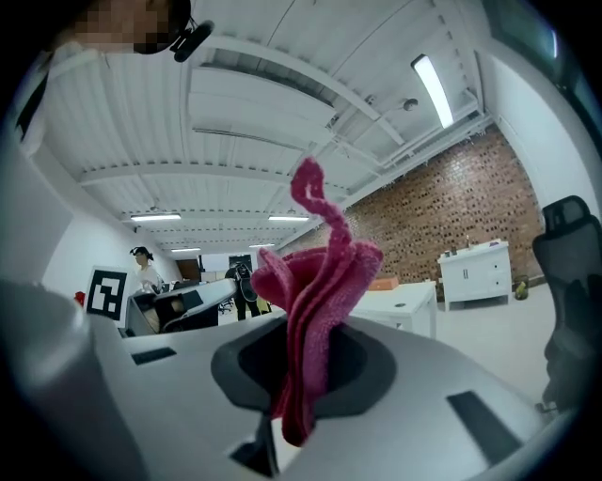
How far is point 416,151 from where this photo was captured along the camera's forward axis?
1.940 metres

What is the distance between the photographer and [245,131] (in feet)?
4.244

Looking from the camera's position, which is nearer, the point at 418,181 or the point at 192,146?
the point at 192,146

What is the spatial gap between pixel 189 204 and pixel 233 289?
380.7cm

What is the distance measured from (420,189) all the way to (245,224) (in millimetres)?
4910

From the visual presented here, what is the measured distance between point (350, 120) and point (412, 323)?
2.348 m

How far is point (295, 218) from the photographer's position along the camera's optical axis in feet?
12.923

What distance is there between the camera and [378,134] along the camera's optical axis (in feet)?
5.881

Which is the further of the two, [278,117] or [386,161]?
[386,161]

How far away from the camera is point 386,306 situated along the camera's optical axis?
0.697 m

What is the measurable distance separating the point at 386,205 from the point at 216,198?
3.699 meters

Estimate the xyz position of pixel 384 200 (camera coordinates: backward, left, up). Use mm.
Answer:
(-2693, -1681, 830)

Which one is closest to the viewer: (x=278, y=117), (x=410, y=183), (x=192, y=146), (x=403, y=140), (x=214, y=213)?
(x=278, y=117)

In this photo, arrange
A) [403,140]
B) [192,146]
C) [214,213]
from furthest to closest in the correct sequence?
[214,213], [403,140], [192,146]

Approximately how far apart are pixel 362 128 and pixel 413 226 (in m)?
1.890

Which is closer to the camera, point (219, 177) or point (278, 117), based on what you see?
point (278, 117)

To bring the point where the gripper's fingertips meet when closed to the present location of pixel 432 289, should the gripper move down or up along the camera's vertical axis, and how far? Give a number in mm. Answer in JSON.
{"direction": "down", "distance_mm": 287}

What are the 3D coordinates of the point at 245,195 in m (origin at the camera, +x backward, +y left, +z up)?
(-3.052, 1.336, 1.018)

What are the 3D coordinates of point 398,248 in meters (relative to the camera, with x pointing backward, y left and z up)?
(-2.480, -1.844, -0.166)

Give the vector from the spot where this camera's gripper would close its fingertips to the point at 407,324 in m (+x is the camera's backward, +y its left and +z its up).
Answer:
(-0.437, -0.516, -0.363)

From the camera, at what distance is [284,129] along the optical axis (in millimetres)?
1324

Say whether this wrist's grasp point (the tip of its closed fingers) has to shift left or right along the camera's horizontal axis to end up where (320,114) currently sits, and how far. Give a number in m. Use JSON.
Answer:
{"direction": "right", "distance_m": 0.177}

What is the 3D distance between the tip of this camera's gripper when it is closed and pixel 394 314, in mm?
746

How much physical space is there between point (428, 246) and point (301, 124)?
2666 millimetres

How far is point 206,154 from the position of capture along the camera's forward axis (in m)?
1.699

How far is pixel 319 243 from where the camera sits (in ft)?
15.211

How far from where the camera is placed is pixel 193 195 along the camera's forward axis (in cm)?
253.3
